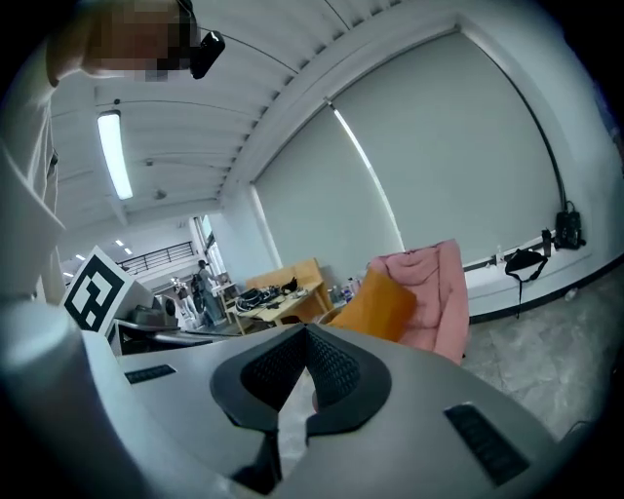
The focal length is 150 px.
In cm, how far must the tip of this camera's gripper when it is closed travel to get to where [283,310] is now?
118.9

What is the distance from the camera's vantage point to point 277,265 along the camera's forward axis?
232.2 centimetres

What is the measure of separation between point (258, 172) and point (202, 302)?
3323mm

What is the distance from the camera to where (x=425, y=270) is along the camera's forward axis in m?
0.800

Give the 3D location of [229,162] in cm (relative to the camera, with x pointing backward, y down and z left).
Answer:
(-202.8, -143.7, 130.7)

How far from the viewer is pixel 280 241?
2.255m

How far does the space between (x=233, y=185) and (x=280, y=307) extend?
7.643 ft

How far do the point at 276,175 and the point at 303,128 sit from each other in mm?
754

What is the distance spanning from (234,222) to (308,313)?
2.160m

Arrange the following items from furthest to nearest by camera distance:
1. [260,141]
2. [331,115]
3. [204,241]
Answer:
[204,241], [260,141], [331,115]

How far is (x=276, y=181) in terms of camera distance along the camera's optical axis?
6.584 feet

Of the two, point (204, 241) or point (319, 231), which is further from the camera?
point (204, 241)

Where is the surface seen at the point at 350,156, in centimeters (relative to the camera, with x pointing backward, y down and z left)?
(-132.6, -95.5, -41.6)

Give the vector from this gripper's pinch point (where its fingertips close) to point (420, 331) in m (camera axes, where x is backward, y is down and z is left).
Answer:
(-0.581, 0.434, -0.668)

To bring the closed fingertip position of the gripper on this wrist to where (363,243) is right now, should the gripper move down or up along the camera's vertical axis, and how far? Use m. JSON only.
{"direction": "up", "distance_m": 0.127}

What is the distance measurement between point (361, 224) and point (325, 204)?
479 mm

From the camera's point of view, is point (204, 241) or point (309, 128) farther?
point (204, 241)

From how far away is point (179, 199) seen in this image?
82.26 inches

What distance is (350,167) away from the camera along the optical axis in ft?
4.472

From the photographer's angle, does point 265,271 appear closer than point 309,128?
No

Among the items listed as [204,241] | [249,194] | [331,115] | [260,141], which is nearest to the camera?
[331,115]

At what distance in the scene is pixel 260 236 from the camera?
89.47 inches

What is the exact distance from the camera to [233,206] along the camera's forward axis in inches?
100.96

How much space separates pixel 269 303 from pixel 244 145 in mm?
2247

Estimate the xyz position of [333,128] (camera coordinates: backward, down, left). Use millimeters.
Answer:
(-1322, -1326, -264)

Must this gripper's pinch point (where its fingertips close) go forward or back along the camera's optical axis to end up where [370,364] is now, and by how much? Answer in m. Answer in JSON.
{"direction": "back", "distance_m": 0.049}

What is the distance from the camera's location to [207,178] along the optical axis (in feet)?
6.862
